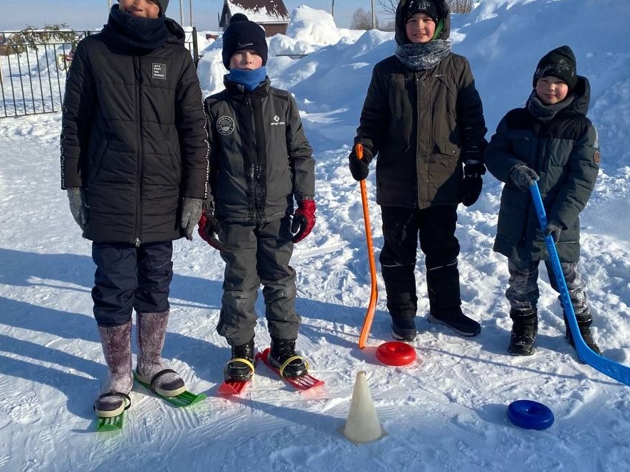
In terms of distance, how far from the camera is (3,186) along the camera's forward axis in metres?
7.27

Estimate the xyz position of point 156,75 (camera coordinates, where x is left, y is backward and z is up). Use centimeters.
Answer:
(70, -274, 71)

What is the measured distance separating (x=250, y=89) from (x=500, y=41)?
7.51m

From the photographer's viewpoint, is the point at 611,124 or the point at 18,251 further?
the point at 611,124

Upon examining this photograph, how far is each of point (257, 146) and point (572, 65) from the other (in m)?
1.61

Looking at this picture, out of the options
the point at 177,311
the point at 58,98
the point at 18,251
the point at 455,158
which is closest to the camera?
the point at 455,158

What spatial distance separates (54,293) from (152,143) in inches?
83.0

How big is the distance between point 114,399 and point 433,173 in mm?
1957

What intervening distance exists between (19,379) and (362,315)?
2.00m

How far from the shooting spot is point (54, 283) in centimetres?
457

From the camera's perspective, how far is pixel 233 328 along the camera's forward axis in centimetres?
319

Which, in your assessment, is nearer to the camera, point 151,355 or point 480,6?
point 151,355

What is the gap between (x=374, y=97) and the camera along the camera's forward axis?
3.48 metres

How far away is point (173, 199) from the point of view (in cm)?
291

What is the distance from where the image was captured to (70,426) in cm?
282

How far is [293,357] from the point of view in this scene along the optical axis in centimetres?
322

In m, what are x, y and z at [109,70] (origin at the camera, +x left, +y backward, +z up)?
(0.88, -2.67, 0.71)

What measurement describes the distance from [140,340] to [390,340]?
1.40 metres

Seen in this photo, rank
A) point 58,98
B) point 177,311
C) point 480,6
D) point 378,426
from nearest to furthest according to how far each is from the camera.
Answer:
1. point 378,426
2. point 177,311
3. point 480,6
4. point 58,98

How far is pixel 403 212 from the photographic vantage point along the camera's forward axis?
352 centimetres

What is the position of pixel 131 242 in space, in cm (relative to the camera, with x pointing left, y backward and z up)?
(83, -281, -3)

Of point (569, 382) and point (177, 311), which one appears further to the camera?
point (177, 311)

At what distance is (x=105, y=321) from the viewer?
2890mm
